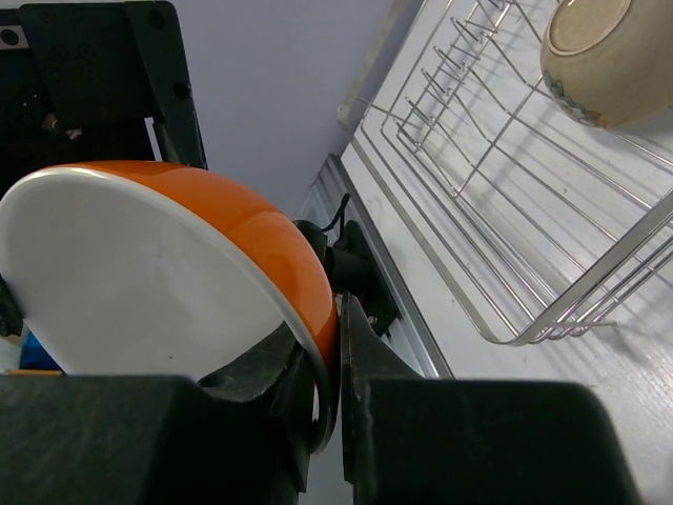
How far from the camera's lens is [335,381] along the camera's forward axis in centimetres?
7.3

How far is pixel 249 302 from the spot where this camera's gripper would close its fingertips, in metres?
0.030

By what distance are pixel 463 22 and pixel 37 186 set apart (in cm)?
57.1

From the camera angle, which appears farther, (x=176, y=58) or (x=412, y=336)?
(x=412, y=336)

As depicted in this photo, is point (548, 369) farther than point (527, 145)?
No

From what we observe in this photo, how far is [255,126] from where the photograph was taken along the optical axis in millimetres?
722

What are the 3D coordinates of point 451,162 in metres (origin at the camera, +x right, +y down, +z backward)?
(0.129, -0.106, -0.499)

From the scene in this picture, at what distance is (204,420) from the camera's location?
0.116 ft

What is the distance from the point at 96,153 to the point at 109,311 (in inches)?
3.76

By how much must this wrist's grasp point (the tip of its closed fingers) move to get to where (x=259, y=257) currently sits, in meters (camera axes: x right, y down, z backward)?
(-0.014, -0.017, 0.057)

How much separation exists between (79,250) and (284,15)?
1.990 feet

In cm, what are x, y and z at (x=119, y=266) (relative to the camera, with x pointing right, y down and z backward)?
(-8.1, 0.6, -14.7)

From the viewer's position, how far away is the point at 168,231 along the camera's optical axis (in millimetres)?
141

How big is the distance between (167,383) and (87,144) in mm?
211

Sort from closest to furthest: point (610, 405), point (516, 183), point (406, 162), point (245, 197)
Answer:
point (245, 197) < point (610, 405) < point (516, 183) < point (406, 162)

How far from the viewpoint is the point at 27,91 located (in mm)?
182

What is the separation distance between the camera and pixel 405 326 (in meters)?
0.505

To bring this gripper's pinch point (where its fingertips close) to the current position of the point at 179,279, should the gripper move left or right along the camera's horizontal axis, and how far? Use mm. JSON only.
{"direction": "left", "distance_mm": 57}

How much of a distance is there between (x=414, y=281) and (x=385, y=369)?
1.433ft

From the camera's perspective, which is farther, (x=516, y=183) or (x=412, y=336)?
(x=412, y=336)

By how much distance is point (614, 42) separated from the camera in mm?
261

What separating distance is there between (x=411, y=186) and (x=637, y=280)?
0.310 meters

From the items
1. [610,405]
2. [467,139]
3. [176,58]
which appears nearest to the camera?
[176,58]

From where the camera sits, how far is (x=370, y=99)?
2.394ft

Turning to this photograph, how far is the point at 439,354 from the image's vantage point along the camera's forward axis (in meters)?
0.454

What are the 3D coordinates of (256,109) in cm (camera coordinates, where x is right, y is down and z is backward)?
(-15.1, -24.0, -70.3)

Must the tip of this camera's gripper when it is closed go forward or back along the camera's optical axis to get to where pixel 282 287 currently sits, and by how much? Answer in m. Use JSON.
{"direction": "back", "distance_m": 0.057}
